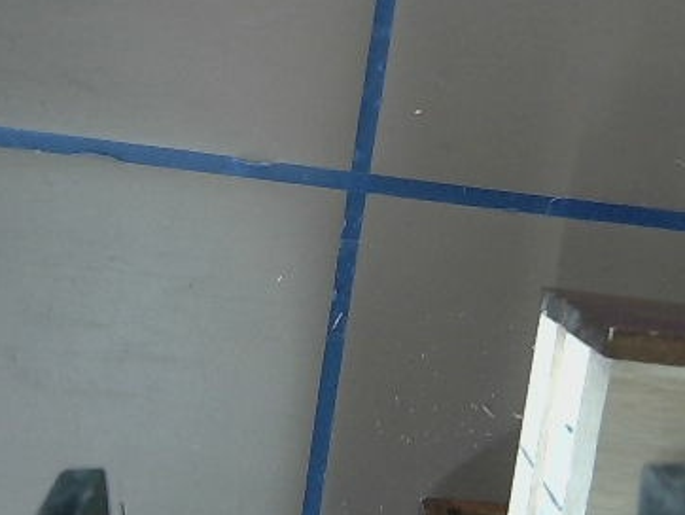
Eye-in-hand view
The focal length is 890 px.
closest to lens, the point at (419, 421) or the point at (657, 474):
point at (657, 474)
spatial distance the point at (243, 385) to the point at (525, 247) (inches):
6
distance from camera to the point at (193, 491) (inches):
19
the point at (581, 271) camera depth (inches):
18
depth to the point at (536, 400) (inches):
13
Distance (the point at (193, 491), the point at (581, 271)) (inches):
9
